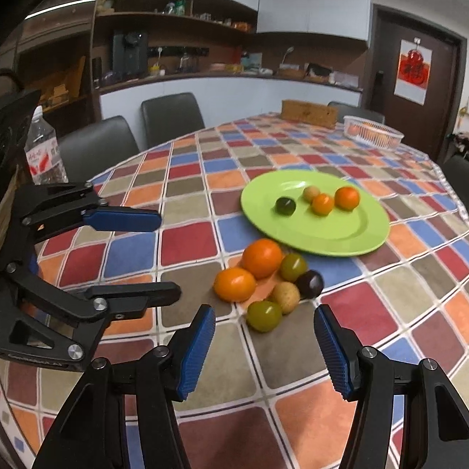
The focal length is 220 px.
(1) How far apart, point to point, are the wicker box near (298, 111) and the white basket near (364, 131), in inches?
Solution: ~12.7 in
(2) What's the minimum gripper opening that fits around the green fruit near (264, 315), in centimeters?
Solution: Maybe 2.8 cm.
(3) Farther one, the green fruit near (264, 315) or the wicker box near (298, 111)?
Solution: The more distant is the wicker box.
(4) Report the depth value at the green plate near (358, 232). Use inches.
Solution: 11.1 in.
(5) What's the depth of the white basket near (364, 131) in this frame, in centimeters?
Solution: Maybe 69.5 cm.
